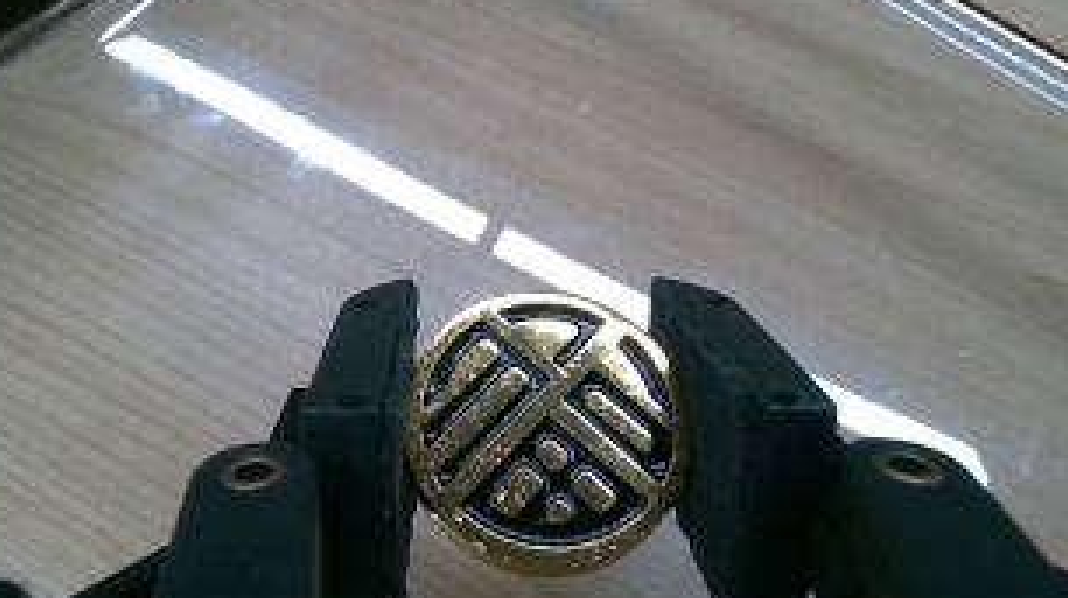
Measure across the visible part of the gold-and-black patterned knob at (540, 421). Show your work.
Actual size ≈ 3.2 cm
Opposite edges: (508, 299), (579, 570)
Apparent size = √((579 - 508)² + (570 - 299)²) = 280 px
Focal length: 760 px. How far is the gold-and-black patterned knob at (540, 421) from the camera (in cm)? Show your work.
Distance = focal length × actual size / apparent size = 760 × 3.2 / 280 = 8.7 cm
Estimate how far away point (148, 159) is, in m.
0.17
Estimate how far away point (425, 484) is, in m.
0.09
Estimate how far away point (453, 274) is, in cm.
15.8
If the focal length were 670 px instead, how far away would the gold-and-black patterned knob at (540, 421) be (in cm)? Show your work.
Distance = focal length × actual size / apparent size = 670 × 3.2 / 280 = 7.7 cm
